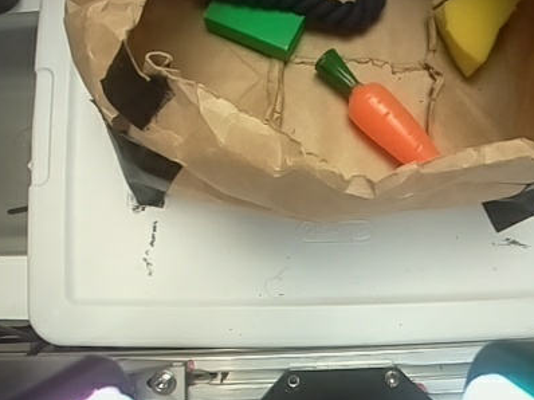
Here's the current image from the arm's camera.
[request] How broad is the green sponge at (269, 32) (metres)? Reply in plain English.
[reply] In reality, the green sponge at (269, 32) is 0.026 m wide.
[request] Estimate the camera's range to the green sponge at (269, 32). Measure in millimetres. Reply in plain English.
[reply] Seen from the camera, the green sponge at (269, 32) lies at a depth of 283 mm.
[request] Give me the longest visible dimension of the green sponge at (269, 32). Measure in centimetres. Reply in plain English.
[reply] In the real world, the longest dimension of the green sponge at (269, 32) is about 6.3 cm.
